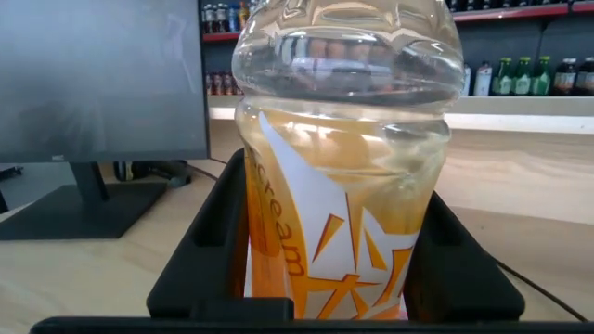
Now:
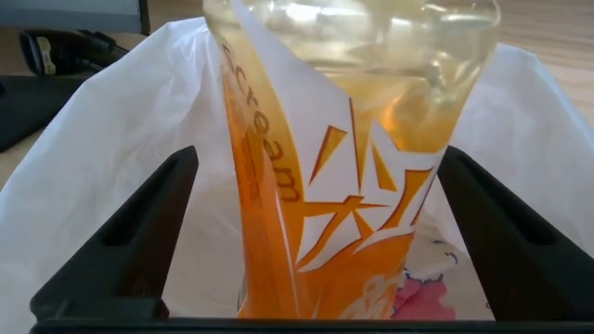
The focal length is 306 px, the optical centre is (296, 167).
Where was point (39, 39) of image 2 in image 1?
[127, 158]
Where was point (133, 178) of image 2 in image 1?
hidden
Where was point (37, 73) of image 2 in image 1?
[121, 180]
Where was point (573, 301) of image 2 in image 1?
on the gripper
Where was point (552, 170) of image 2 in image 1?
hidden
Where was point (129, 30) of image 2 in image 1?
[199, 158]
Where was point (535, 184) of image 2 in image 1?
hidden
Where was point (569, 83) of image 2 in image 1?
[472, 169]
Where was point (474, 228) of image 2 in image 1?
on the gripper
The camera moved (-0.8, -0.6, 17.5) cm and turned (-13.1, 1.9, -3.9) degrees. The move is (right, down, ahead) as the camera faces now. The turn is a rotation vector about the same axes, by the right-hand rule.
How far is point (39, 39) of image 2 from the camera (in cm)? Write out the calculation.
Same point in image 1: (127, 158)
Lens distortion: small
Corrected for the turn = (127, 158) rotated by (13.1, -1.9, 3.9) degrees = (110, 73)
Parallax in x = 110 - 39 = 71 px
Pixels from centre = 110 - 296 = -186 px
Depth = (focal length * move right - pixels from centre * move ahead) / parallax = (306 * (-0.8) - (-186) * 17.5) / 71 = (-244.8 - (-3255)) / 71 = 3010.2 / 71 = 42.4 cm
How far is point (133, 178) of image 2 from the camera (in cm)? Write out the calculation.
Same point in image 1: hidden, so can't triangulate
Depth ~ 13.8 cm
